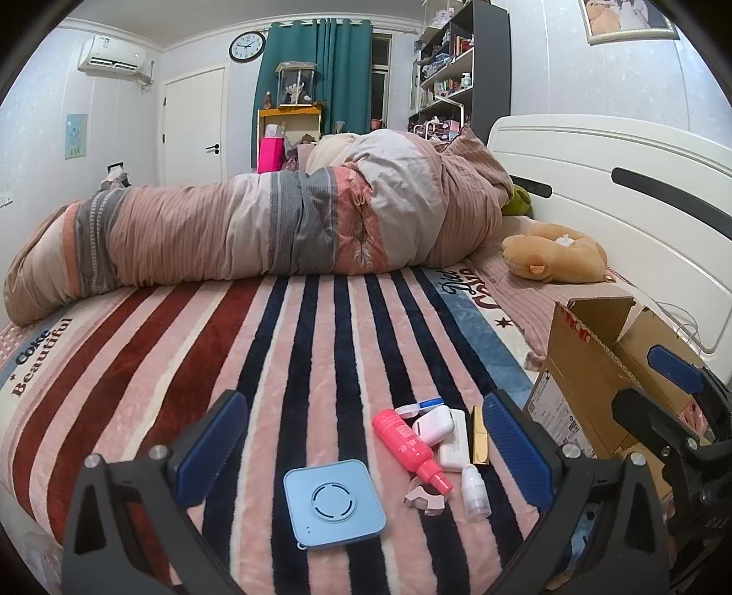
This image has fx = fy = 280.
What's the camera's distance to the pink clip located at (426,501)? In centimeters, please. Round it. Maybe 21 centimetres.
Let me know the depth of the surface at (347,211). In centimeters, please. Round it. Approximately 59 centimetres.
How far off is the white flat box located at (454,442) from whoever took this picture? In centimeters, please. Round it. The white flat box located at (454,442) sits about 27 centimetres away.
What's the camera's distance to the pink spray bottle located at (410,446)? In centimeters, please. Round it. Close to 25 centimetres.
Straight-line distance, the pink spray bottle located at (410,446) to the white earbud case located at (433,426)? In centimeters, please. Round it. roughly 4 centimetres
